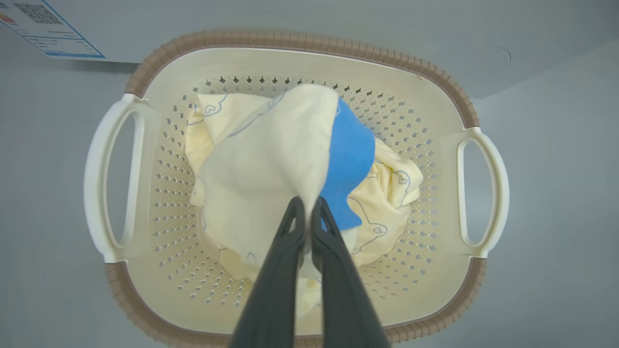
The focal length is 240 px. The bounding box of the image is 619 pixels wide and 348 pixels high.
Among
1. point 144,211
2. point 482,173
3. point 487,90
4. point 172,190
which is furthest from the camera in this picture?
point 482,173

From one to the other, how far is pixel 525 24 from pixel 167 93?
30.6cm

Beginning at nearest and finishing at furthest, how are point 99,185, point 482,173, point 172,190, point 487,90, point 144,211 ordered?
point 99,185, point 144,211, point 172,190, point 487,90, point 482,173

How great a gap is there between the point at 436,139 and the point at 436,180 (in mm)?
42

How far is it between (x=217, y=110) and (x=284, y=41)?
87 mm

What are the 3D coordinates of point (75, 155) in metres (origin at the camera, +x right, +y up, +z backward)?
(-0.278, 0.017, -0.271)

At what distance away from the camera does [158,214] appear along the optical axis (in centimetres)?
19.7

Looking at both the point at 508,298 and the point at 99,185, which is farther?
the point at 508,298

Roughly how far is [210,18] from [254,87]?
0.067 m

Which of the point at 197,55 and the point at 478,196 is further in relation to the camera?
the point at 478,196

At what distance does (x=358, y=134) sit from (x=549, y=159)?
51.7 cm

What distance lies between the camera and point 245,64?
204 mm

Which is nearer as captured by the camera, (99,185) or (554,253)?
(99,185)

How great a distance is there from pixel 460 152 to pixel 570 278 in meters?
0.423

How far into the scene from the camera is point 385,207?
0.724 ft

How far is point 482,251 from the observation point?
0.629 ft

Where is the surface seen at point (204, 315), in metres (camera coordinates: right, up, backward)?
(-0.079, -0.109, -0.175)

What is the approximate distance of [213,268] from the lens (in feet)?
0.754

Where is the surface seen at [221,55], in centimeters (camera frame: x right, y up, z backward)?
(-7.1, 9.3, -19.2)

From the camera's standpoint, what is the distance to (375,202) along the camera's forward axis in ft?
0.725

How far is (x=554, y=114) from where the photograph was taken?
449 mm

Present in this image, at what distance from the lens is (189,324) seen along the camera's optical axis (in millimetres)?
159

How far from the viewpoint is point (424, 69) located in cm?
20.6
